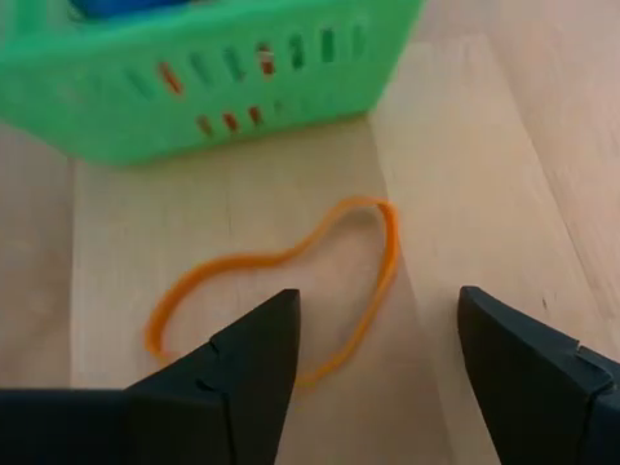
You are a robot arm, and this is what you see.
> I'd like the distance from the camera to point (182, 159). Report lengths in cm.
Around 12.4 centimeters
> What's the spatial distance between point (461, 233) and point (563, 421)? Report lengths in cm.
Around 5.5 centimeters
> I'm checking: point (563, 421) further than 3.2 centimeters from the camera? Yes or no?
Yes
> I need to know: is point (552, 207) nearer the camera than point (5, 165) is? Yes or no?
Yes
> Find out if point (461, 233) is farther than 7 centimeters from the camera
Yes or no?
Yes
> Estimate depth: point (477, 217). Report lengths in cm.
Around 10.8 centimeters
